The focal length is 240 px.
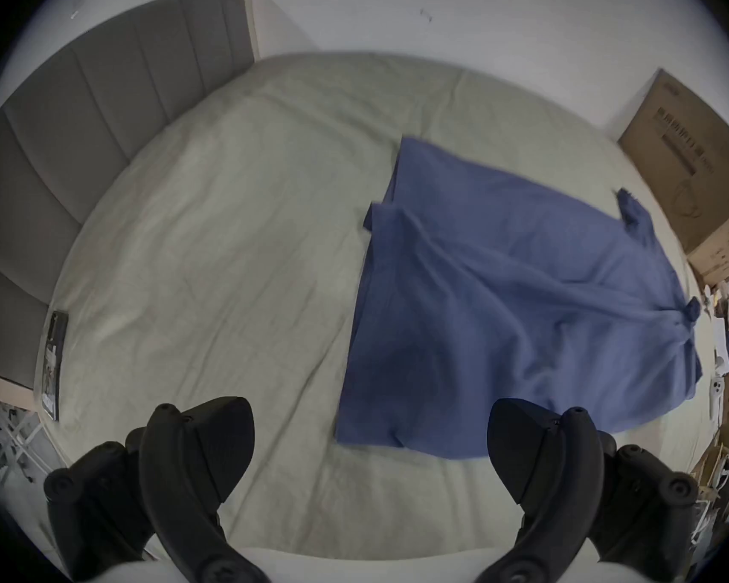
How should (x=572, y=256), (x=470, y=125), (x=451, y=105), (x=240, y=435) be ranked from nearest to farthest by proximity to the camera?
1. (x=240, y=435)
2. (x=572, y=256)
3. (x=470, y=125)
4. (x=451, y=105)

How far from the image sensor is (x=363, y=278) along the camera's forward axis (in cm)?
18.7

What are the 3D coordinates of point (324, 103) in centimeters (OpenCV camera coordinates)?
(-6.8, -30.8, 31.7)

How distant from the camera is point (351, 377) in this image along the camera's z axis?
15.7 centimetres

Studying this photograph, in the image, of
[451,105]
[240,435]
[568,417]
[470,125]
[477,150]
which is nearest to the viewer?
[568,417]

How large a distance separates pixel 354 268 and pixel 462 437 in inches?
5.86

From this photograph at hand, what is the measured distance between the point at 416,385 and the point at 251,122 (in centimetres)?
42.0

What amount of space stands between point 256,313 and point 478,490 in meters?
0.214

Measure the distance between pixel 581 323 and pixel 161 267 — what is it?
41.9 centimetres

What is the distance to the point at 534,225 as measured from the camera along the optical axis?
0.220 metres

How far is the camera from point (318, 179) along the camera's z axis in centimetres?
23.3

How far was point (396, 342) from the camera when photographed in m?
0.166

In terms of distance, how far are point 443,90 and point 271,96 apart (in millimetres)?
348

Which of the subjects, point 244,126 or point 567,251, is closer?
point 567,251

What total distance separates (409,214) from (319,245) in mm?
84

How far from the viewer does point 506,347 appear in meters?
0.163

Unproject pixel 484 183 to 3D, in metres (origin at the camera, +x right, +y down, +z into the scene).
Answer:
(0.139, -0.126, 0.241)

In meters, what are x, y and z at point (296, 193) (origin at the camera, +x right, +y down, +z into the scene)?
(-0.069, -0.098, 0.225)

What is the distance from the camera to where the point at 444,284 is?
18.2 cm

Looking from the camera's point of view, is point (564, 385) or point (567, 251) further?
point (567, 251)

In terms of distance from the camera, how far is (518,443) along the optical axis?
64mm

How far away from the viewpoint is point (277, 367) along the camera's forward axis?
15.9 centimetres

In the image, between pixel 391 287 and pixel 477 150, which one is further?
pixel 477 150
